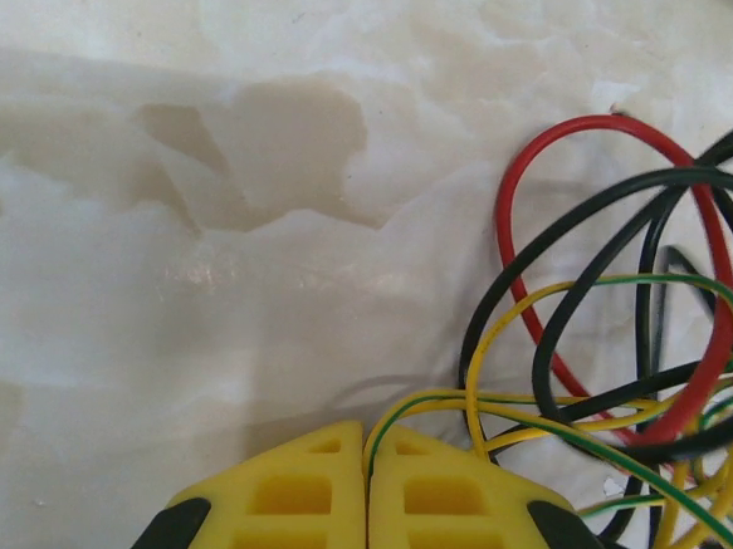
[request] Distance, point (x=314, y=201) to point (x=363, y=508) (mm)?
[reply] About 51 mm
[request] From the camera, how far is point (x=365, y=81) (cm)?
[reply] About 9.4 cm
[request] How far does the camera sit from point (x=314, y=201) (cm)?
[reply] About 9.0 cm
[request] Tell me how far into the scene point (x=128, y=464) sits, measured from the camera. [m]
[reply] About 0.076 m
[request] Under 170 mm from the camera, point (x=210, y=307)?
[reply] Yes
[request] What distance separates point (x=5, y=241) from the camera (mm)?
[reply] About 67 mm
